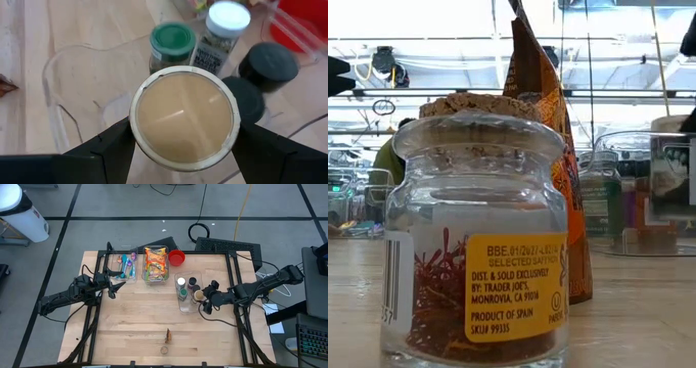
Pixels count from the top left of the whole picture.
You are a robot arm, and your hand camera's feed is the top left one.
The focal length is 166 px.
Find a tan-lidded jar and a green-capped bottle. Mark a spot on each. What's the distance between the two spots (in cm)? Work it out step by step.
Tan-lidded jar: at (183, 117), depth: about 9.1 cm
Green-capped bottle: at (172, 41), depth: about 15.7 cm
Gap in the image plane: about 6.2 cm
Depth gap = 15.7 - 9.1 = 6.6 cm
Straight-line distance = sqrt(gap in the image plane^2 + depth gap^2) = sqrt(6.2^2 + 6.6^2) = 9.1 cm
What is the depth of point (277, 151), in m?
0.06
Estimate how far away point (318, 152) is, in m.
0.06
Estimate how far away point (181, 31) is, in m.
0.16
